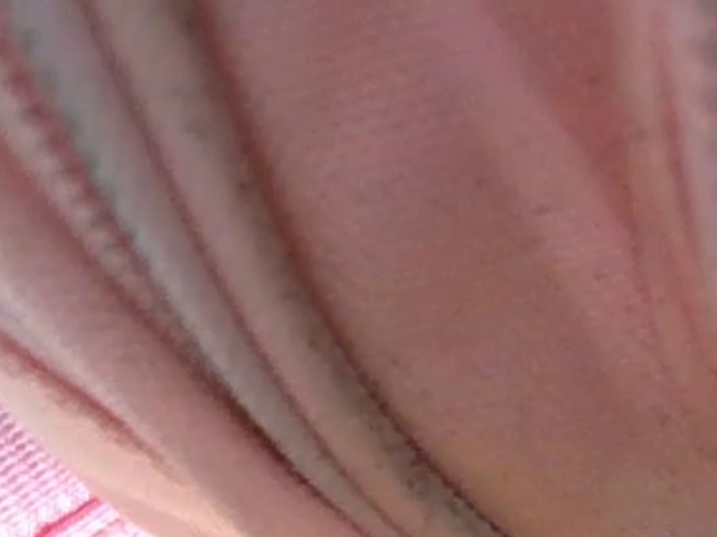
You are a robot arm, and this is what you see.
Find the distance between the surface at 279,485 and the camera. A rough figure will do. In this image, the depth of the surface at 279,485 is roughly 7 centimeters.
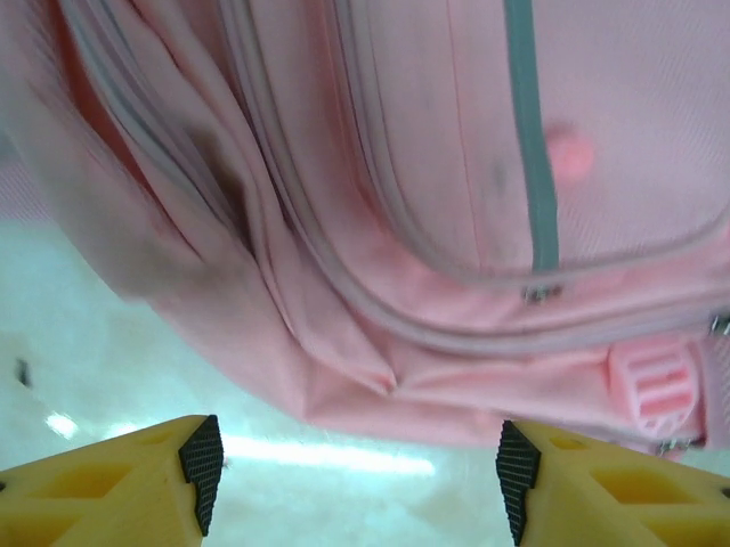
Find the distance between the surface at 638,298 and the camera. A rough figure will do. In this image, the depth of the surface at 638,298 is roughly 17 centimeters.
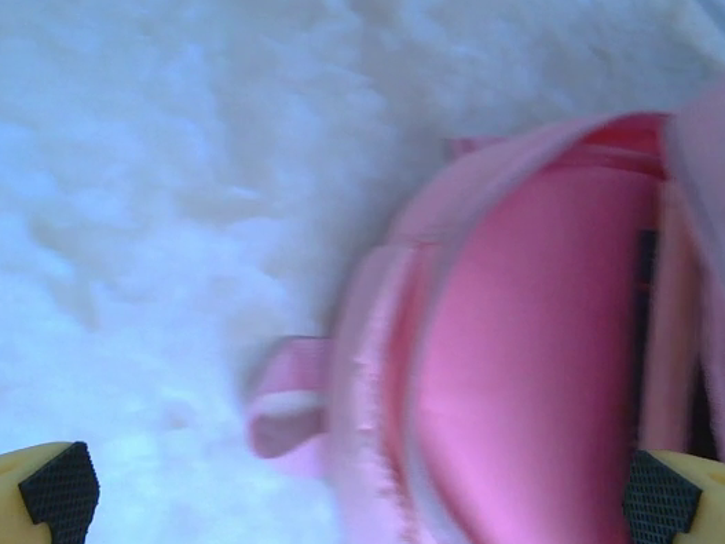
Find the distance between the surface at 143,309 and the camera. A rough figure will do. In this image, the depth of the surface at 143,309 is roughly 23 centimeters.
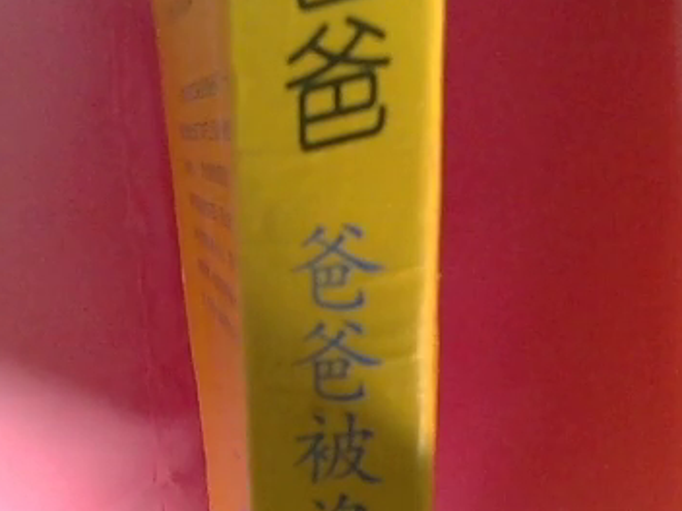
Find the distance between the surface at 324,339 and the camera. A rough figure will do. In this image, the depth of the surface at 324,339 is roughly 5 centimeters.
